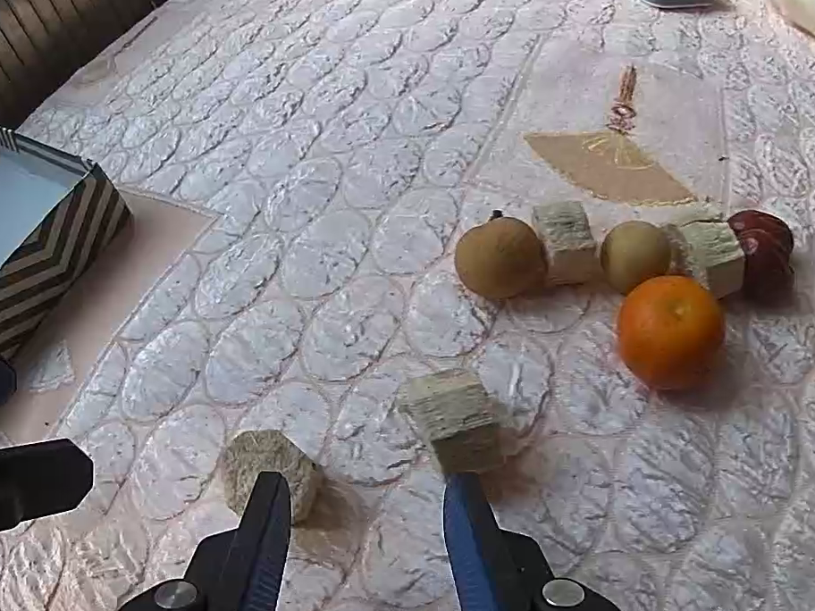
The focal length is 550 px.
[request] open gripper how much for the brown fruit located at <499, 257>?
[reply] 29 millimeters.
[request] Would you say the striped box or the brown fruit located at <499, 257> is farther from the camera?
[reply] The striped box.
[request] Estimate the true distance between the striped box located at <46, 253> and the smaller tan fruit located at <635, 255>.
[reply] 235 millimeters.
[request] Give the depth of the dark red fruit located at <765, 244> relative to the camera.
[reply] 142 millimeters.
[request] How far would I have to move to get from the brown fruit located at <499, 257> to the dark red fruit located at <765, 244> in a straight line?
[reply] 93 millimeters.
